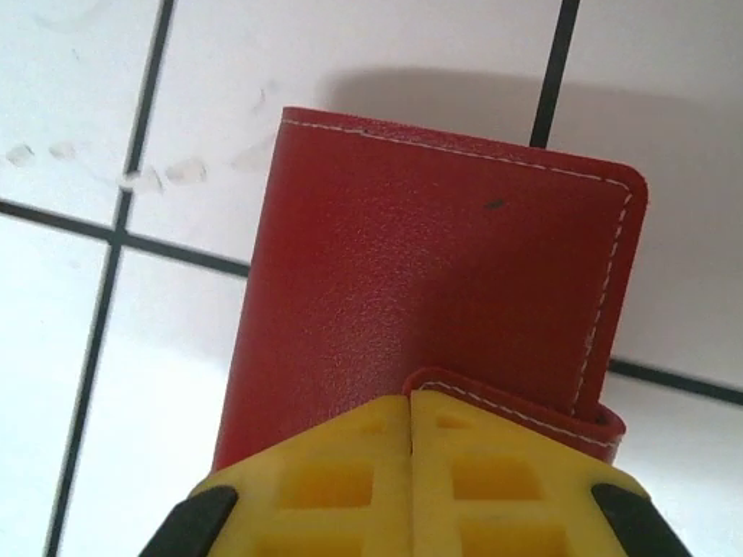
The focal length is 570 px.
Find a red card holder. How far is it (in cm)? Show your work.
Pixel: (458, 264)
Edges: (246, 286), (611, 346)
Apparent size = √((611 − 246)² + (346 − 286)²) = 370 px
Actual size ≈ 7.0 cm
Depth = focal length × actual size / apparent size = 570 × 7.0 / 370 = 10.8 cm
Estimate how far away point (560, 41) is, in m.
0.132
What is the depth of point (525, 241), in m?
0.096
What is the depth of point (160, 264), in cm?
14.7
